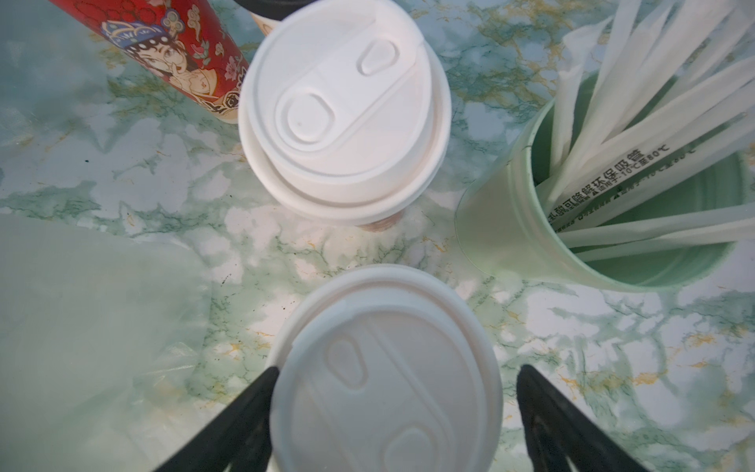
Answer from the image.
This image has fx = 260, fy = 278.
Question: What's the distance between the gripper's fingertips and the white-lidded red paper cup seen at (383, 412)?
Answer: 1.2 centimeters

